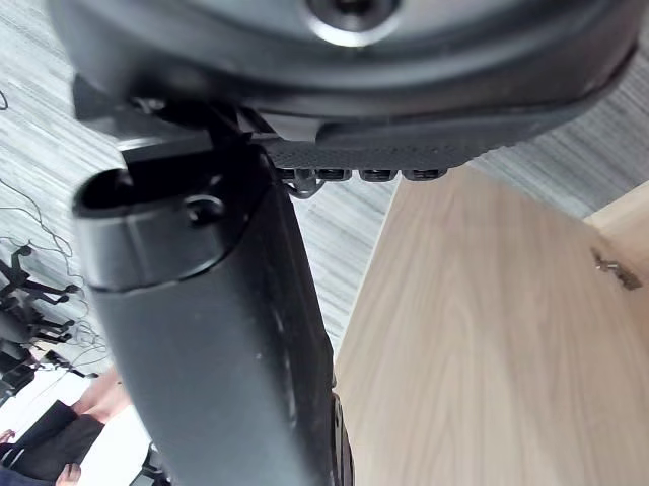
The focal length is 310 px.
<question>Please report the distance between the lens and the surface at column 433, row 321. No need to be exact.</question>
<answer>29 cm.</answer>
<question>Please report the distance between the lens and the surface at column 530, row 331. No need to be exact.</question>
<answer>33 cm.</answer>
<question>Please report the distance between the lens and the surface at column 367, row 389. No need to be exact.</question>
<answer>23 cm.</answer>
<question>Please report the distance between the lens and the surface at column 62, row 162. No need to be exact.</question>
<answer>114 cm.</answer>
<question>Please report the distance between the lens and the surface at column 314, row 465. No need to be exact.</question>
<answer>6 cm.</answer>
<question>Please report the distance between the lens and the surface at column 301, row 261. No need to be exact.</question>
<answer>6 cm.</answer>
